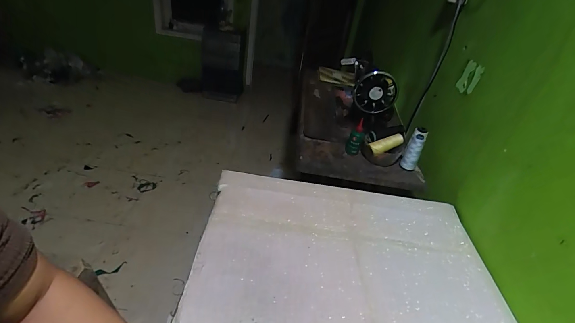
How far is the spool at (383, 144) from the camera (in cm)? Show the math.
Endpoints: (371, 150), (404, 138)
True size ≈ 10.7 cm
Apparent size = sqrt((404 - 371)^2 + (150 - 138)^2) = 35 px
Focal length ≈ 310 px
Distance from the camera = focal length * true size / apparent size = 310 * 10.7 / 35 = 94.8 cm
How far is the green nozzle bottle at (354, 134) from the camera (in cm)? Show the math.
Endpoints: (363, 118), (348, 155)
True size ≈ 12.2 cm
Apparent size = sqrt((363 - 348)^2 + (155 - 118)^2) = 40 px
Distance from the camera = focal length * true size / apparent size = 310 * 12.2 / 40 = 94.5 cm
